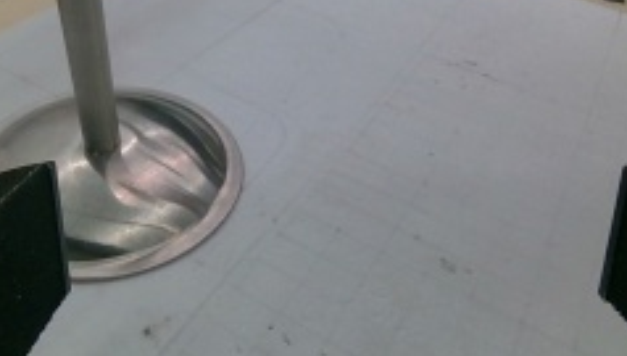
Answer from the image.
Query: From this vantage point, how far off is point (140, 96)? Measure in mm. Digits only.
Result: 352
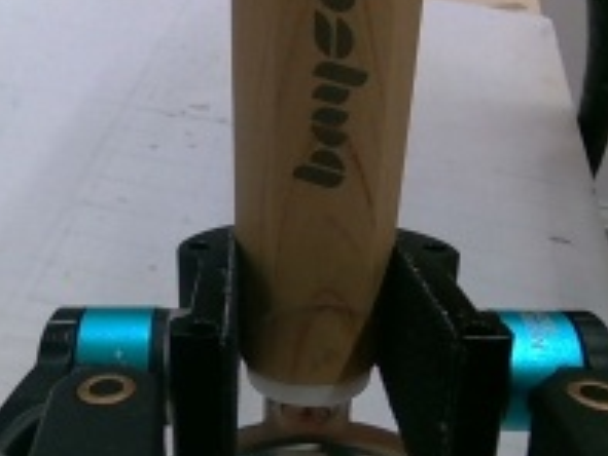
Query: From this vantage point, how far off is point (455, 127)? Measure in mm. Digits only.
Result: 383
